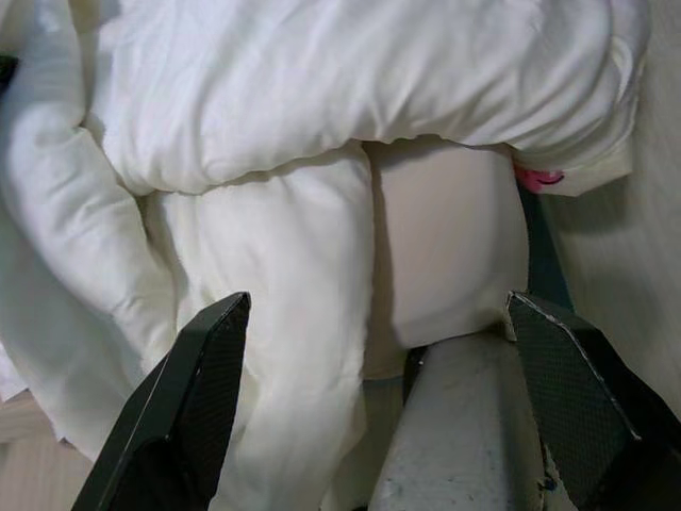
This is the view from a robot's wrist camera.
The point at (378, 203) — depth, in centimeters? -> 32.4 cm.
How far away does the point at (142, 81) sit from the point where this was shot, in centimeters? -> 32.0 cm.
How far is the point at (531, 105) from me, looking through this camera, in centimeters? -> 27.8 cm.
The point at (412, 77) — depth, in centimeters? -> 26.5 cm.
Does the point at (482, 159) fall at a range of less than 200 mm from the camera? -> No.
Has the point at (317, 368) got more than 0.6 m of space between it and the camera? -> No.
